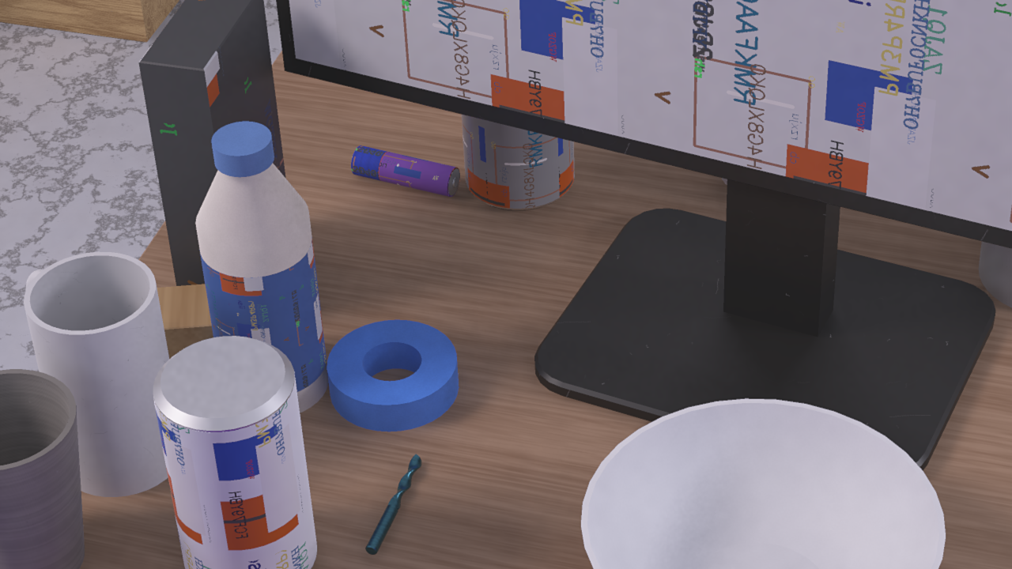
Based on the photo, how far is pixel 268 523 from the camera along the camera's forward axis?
1.055 metres

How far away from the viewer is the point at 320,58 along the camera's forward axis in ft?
4.067

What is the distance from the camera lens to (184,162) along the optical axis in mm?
1186

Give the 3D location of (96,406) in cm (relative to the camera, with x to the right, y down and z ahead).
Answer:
(-20.4, 6.1, 111.1)

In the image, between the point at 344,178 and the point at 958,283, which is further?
the point at 344,178

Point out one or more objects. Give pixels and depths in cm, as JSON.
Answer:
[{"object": "mug", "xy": [104, 363], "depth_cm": 109.4}, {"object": "can", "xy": [236, 456], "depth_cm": 102.2}]

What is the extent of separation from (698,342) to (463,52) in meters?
0.202

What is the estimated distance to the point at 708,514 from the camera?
1.108 m

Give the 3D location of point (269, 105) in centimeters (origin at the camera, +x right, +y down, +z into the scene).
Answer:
(-13.2, -10.0, 124.2)

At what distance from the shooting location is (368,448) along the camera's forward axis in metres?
1.171

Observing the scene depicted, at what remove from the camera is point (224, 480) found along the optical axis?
103.1 cm

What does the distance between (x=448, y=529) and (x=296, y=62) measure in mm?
293

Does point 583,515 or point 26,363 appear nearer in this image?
point 583,515

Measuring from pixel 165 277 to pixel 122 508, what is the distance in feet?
0.622

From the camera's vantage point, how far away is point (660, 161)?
1.175 meters

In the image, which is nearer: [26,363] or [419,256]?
[419,256]

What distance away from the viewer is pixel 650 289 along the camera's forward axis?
4.099 feet

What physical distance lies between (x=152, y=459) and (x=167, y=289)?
0.118m
